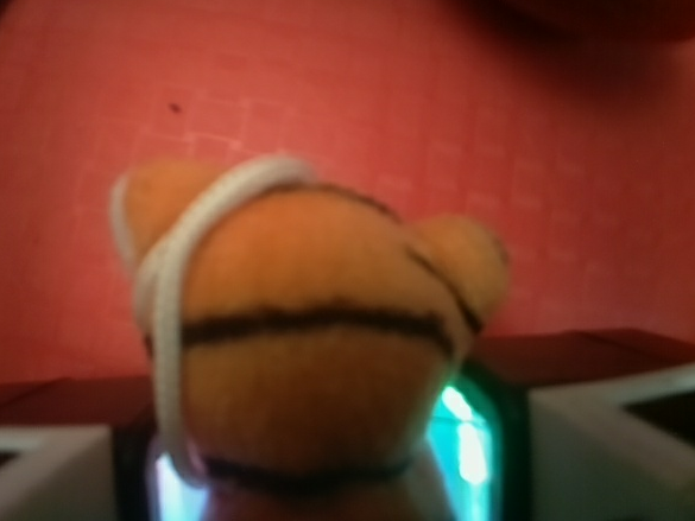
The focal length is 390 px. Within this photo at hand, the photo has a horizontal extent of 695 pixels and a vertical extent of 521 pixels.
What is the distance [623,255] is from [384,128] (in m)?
0.051

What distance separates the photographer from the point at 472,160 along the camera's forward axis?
73 mm

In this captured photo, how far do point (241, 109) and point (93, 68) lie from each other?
0.096 feet

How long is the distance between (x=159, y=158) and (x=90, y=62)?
0.024 m

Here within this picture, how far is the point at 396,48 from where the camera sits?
0.240ft

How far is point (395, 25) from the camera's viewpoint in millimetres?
74

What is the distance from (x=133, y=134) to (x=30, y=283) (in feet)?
0.103

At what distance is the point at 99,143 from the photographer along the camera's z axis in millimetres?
65

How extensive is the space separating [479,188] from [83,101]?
74 millimetres

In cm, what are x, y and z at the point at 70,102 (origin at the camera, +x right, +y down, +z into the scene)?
(-5.0, -2.9, 6.5)

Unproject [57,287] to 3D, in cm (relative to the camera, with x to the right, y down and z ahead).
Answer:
(-4.9, 0.5, 6.1)

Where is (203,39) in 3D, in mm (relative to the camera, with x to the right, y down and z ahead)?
(-26, -41, 69)

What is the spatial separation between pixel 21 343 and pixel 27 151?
3.4 cm

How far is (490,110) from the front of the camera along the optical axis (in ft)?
0.243

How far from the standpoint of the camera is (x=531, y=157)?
2.92 inches

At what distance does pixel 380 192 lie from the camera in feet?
0.230

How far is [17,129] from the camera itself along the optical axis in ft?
0.207

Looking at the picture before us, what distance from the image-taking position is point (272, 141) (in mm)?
69
